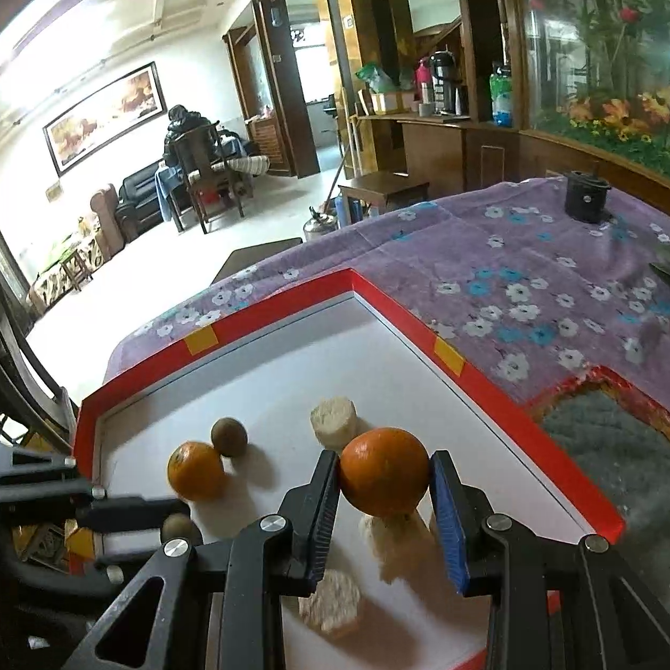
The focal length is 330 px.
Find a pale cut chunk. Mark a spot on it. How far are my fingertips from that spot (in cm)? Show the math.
Where the fingertips would meet: pixel (382, 468), depth: about 12.9 cm
Pale cut chunk: pixel (333, 418), depth: about 16.8 cm
Forward = object depth - fingertip depth = 16.8 - 12.9 = 3.9 cm
Right of the fingertips: about -2.5 cm
Down from the fingertips: about -1.5 cm
Straight-line distance = sqrt(forward^2 + right^2 + down^2) = sqrt(3.9^2 + (-2.5)^2 + (-1.5)^2) = 4.9 cm
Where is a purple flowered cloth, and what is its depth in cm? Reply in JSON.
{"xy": [540, 296], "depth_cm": 25.2}
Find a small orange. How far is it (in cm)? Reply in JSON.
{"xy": [196, 474], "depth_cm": 14.1}
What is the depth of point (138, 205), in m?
2.847
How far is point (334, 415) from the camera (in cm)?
16.9
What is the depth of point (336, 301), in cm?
26.3
